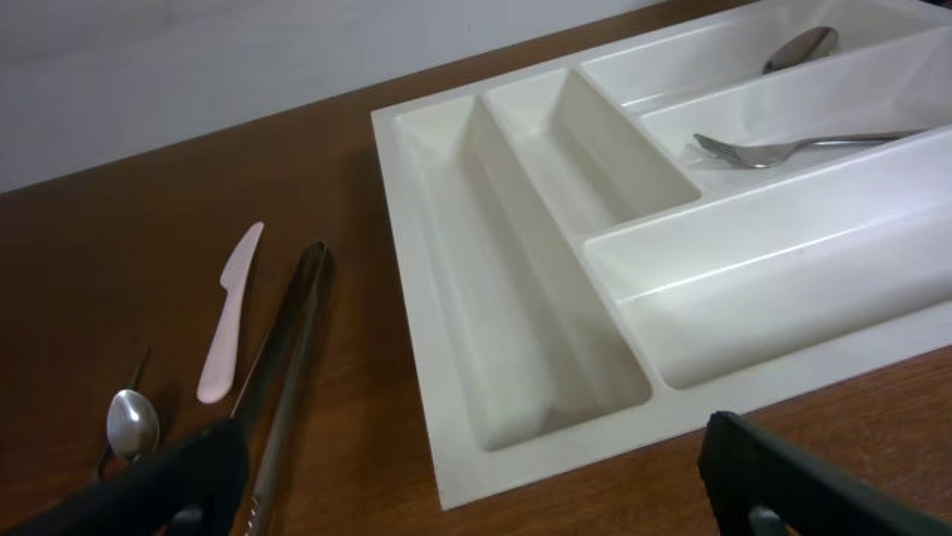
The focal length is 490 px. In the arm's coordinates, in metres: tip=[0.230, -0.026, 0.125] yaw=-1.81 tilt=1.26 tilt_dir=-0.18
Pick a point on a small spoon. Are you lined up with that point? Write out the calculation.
Small spoon: at (133, 422)
Where the gripper would land if it went straight down: below the image
Error right in the image ≈ -0.211 m
Error up in the image ≈ 0.081 m
Image right, in the arm's axes = (cos(yaw), sin(yaw)) = (cos(-1.81), sin(-1.81)) = (-0.237, -0.972)
Image up, in the arm's axes = (-sin(yaw), cos(yaw)) = (0.972, -0.237)
Move = error right × image right + error up × image up = -0.211 × (-0.237, -0.972) + 0.081 × (0.972, -0.237) = (0.129, 0.186) m
Goal = tip + move = (0.230, -0.026) + (0.129, 0.186) = (0.359, 0.160) m
Distance to move = √(0.129² + 0.186²) = 0.226 m
Lined up (within 0.02 m)? 0.226 ≥ 0.02, so no
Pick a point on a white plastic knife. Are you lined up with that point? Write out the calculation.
White plastic knife: at (231, 322)
Where the gripper would land if it went straight down: below the image
Error right in the image ≈ -0.194 m
Error up in the image ≈ 0.161 m
Image right, in the arm's axes = (cos(yaw), sin(yaw)) = (cos(-1.81), sin(-1.81)) = (-0.237, -0.972)
Image up, in the arm's axes = (-sin(yaw), cos(yaw)) = (0.972, -0.237)
Move = error right × image right + error up × image up = -0.194 × (-0.237, -0.972) + 0.161 × (0.972, -0.237) = (0.202, 0.150) m
Goal = tip + move = (0.230, -0.026) + (0.202, 0.150) = (0.432, 0.124) m
Distance to move = √(0.202² + 0.150²) = 0.252 m
Lined up (within 0.02 m)? 0.252 ≥ 0.02, so no
